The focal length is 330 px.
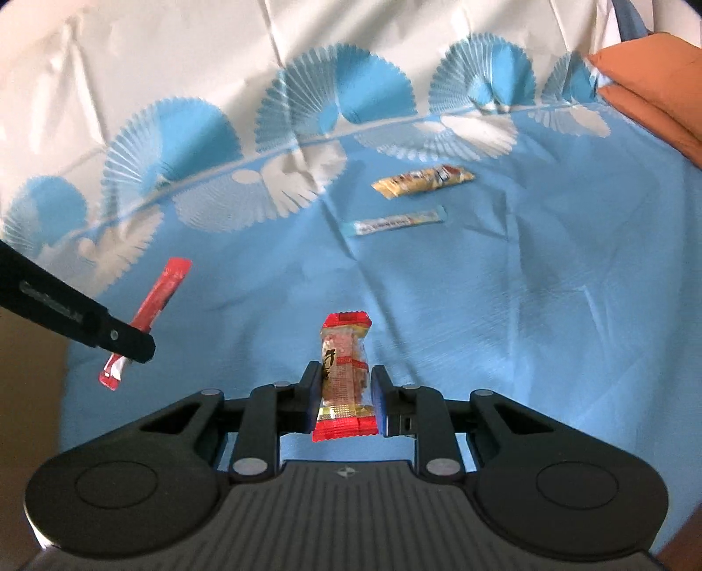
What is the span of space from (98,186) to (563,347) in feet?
2.183

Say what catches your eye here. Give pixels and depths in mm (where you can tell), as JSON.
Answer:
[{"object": "red sachet", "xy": [158, 303], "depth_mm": 191}, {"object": "orange cushion", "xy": [650, 84]}, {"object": "blue cloth", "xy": [527, 308], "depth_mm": 237}, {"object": "light-blue stick sachet", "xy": [399, 222], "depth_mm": 329}, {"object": "yellow snack packet", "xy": [424, 180], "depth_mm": 350}]

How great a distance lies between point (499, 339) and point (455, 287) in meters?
0.060

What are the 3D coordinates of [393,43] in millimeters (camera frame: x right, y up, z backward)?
(75, 418, -429)

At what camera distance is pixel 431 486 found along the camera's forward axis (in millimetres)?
51

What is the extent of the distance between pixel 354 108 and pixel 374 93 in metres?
0.044

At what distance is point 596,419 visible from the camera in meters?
0.164

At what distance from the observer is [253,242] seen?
351mm

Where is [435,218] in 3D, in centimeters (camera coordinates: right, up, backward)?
(9.0, 7.8, -32.7)

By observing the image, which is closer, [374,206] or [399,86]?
[374,206]

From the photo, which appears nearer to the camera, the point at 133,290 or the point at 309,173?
the point at 133,290

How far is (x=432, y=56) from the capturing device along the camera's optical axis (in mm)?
445

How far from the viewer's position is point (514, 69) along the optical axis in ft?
1.514

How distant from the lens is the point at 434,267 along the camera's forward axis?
0.282 meters

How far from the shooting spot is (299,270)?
0.309 metres

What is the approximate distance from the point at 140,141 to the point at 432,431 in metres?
0.562

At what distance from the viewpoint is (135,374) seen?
25.7cm

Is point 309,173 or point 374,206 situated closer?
point 374,206
